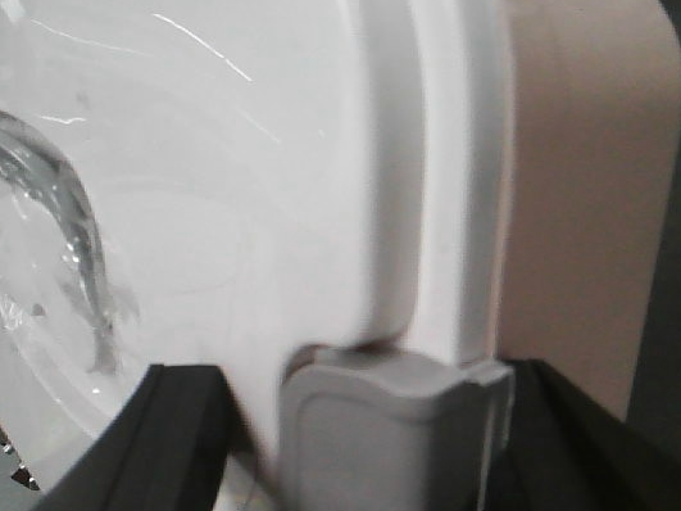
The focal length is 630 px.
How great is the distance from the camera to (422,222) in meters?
0.085

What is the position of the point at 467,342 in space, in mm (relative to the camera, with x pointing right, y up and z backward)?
(17, -12, -88)

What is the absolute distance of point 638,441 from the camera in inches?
3.29

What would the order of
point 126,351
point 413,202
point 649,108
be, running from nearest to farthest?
1. point 413,202
2. point 649,108
3. point 126,351

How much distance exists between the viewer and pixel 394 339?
3.51 inches

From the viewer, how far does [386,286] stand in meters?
0.086

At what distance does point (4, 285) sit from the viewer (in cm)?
23.1

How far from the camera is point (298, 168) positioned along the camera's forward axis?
0.090 m

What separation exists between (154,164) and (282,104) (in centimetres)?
3.4

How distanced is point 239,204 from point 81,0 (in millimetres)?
52

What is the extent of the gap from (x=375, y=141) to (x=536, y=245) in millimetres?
32

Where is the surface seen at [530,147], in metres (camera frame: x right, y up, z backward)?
(0.026, 0.015, -0.087)

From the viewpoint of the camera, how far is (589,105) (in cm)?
9.4

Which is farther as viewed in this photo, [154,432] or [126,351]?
[126,351]

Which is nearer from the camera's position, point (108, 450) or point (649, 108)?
point (108, 450)

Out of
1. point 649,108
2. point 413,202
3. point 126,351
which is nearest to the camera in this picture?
point 413,202

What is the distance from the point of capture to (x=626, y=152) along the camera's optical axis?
0.104 meters

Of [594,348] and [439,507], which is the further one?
[594,348]

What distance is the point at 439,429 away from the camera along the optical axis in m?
0.080

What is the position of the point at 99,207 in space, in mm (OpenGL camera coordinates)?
(-53, 11, -138)

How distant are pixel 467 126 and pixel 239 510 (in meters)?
0.082
